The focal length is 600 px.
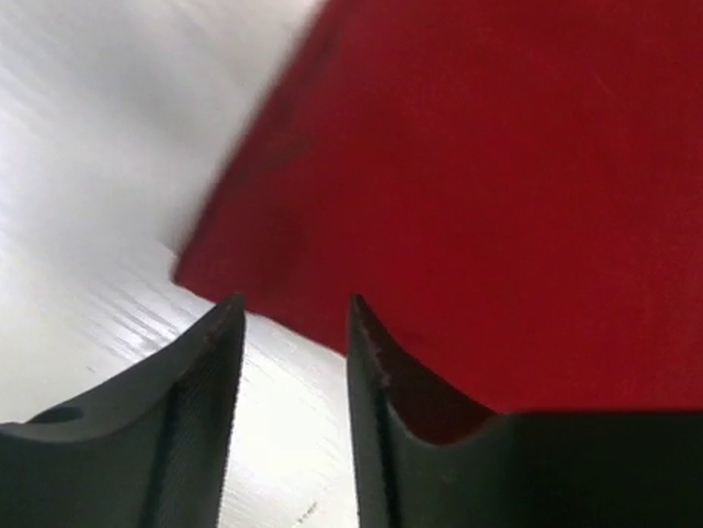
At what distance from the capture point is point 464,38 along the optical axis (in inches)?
7.36

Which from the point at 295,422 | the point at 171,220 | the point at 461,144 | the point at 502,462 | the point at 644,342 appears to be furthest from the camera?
the point at 644,342

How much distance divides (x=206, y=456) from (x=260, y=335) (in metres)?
0.12

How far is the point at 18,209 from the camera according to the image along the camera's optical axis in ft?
0.53

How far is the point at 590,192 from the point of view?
0.23 metres

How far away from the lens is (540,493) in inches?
1.28

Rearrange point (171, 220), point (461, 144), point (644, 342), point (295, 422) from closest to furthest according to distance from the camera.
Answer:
point (171, 220) → point (461, 144) → point (295, 422) → point (644, 342)

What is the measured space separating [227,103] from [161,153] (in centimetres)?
2.4

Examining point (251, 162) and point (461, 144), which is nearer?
point (251, 162)

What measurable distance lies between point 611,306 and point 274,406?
15.3cm

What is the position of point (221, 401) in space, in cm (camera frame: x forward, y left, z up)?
(10.8, 2.4, -2.5)

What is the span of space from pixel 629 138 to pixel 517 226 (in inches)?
2.16

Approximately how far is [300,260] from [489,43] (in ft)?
0.31

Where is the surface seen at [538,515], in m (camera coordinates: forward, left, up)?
(0.032, -0.010, -0.013)

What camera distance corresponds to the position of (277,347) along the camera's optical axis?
214mm

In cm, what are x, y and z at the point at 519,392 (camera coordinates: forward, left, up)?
(27.2, -7.4, -5.7)

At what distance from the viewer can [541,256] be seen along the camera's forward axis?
239mm

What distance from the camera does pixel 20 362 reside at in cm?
18.0

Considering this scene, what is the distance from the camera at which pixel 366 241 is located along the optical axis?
0.674 feet

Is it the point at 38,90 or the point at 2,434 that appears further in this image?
the point at 38,90

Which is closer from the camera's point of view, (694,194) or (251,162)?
(251,162)

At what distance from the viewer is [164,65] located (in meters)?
0.16

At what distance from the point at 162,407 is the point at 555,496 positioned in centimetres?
5.9
